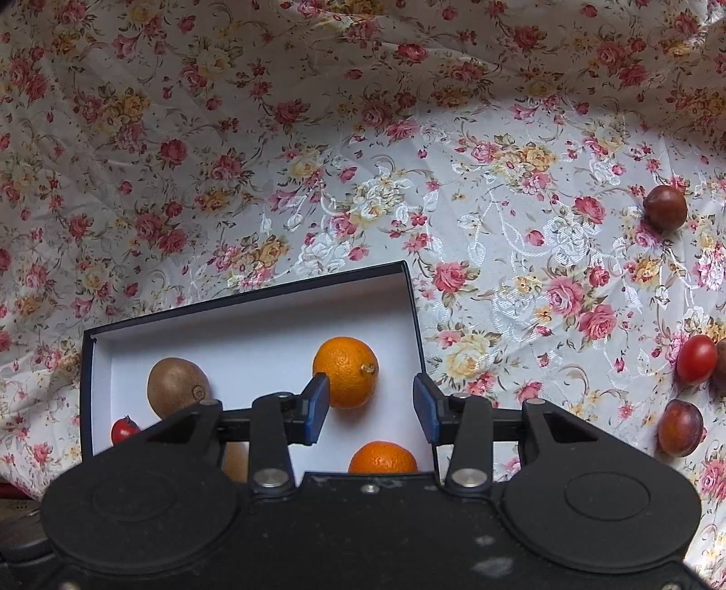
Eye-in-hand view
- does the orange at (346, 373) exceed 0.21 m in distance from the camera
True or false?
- false
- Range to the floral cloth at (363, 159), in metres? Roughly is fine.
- 0.26 m
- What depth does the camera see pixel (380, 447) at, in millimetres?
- 171 mm
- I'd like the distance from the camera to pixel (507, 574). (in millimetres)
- 33 mm
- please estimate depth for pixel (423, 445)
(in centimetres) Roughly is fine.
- 19 cm
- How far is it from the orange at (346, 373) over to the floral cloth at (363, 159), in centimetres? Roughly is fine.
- 19 cm
